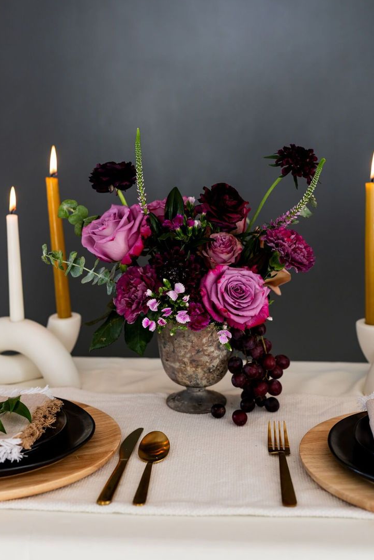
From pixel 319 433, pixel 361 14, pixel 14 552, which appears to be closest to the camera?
pixel 14 552

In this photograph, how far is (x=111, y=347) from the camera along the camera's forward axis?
2.19 m

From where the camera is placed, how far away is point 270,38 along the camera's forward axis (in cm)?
192

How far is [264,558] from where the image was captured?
1.74ft

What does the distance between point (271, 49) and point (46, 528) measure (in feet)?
5.76

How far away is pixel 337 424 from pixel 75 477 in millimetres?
320

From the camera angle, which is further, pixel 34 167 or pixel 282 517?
pixel 34 167

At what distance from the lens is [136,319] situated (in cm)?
84

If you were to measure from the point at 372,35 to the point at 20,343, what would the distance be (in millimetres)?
1573

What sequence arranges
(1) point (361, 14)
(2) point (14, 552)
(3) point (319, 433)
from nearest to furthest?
1. (2) point (14, 552)
2. (3) point (319, 433)
3. (1) point (361, 14)

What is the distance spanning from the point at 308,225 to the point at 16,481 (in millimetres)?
1573

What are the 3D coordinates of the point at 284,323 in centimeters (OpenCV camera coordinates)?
(35, 16, 209)

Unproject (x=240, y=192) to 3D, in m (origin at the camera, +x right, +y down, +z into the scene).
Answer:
(0.19, -0.31, 2.03)

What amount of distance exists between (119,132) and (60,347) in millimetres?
1175

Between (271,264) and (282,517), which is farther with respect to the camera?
(271,264)

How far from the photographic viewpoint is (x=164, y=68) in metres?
1.96

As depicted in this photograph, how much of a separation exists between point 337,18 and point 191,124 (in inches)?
23.1

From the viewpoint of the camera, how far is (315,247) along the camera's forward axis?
6.64 feet

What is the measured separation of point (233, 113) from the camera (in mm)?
1977

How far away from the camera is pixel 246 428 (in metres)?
0.80

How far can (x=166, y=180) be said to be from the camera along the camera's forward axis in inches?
79.4

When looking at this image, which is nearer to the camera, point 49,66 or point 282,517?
point 282,517

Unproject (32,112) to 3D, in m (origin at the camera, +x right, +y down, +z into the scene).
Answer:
(-0.54, -0.58, 2.00)
